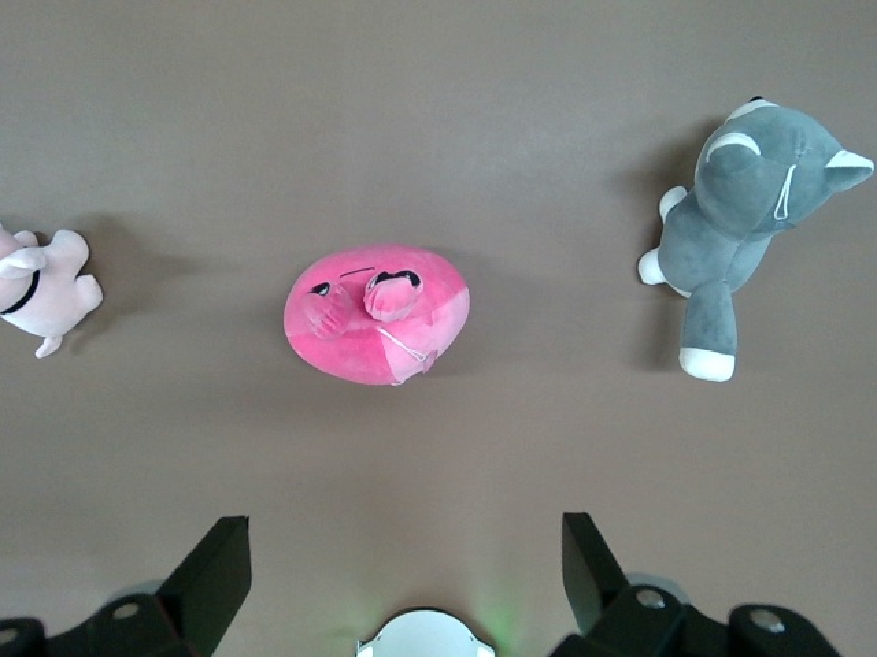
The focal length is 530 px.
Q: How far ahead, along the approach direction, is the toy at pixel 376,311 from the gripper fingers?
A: About 28.5 cm
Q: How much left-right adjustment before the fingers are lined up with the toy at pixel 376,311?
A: Left 4.1 cm
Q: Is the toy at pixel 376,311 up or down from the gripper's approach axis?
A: Up
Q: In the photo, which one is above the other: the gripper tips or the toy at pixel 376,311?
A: The toy at pixel 376,311
